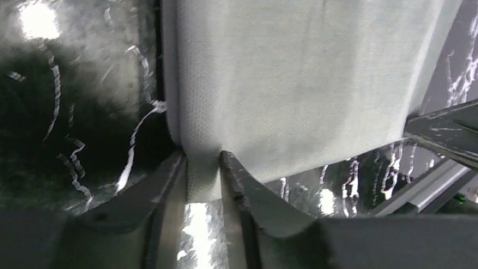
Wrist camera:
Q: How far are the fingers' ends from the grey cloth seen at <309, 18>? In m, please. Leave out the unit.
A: 0.091
